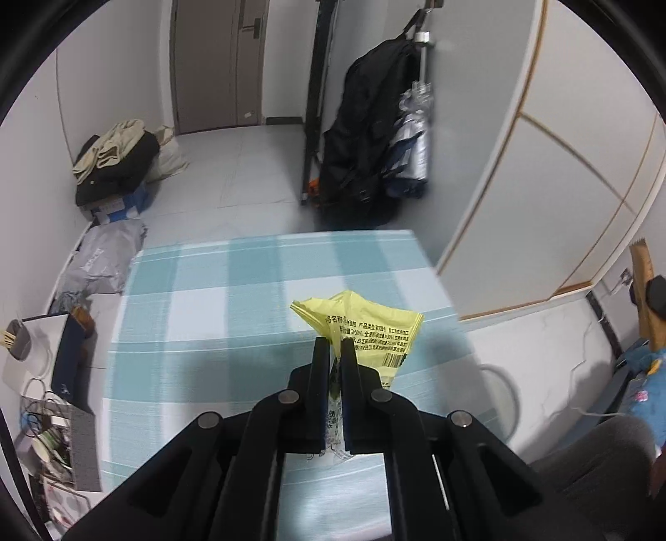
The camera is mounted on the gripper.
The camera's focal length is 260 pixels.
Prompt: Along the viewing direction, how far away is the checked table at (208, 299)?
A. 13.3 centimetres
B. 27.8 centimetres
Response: B

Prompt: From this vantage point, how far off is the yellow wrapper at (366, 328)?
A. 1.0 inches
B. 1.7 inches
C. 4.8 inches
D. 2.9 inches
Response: C

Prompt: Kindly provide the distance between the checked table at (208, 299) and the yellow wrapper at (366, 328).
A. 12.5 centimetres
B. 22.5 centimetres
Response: B

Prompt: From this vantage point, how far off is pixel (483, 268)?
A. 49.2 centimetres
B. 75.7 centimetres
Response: A

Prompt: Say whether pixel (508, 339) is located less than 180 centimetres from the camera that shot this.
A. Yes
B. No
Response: A

